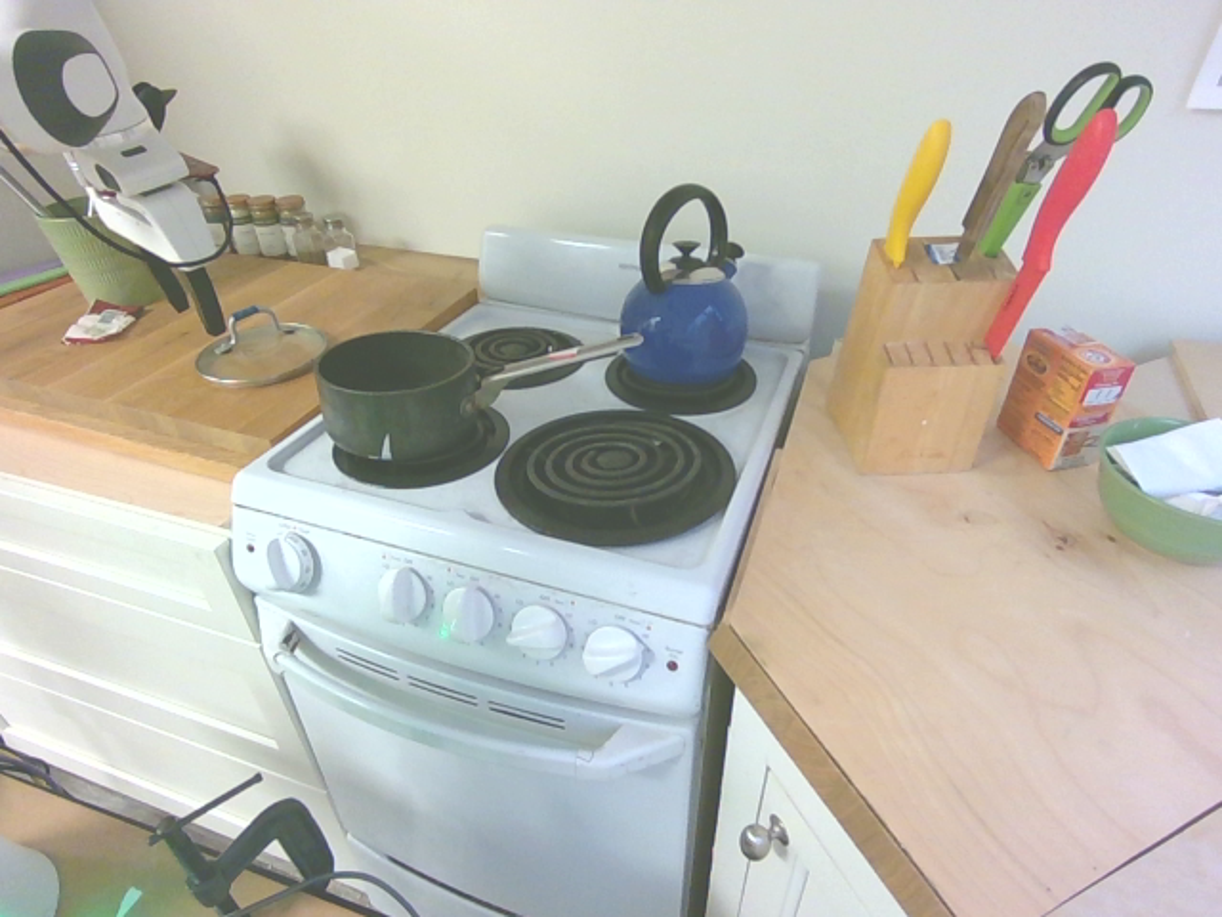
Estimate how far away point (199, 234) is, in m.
0.740
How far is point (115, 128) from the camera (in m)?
0.707
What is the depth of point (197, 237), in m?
0.740
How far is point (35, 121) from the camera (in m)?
0.600
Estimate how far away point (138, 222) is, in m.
0.761
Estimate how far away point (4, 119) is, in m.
0.595
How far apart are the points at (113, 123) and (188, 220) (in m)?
0.102
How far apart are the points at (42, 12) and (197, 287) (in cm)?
26.2
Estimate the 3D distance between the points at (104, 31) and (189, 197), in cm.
15.2
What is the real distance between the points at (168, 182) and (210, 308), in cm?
14.8
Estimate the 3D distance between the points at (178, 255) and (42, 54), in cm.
18.8
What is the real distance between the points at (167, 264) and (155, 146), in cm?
17.6
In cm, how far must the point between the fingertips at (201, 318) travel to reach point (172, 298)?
4.4
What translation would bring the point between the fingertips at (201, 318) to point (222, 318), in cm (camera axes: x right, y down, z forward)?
4.1, 0.6, -3.1
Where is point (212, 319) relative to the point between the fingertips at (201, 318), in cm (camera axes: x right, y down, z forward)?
3.4, 0.9, -3.9
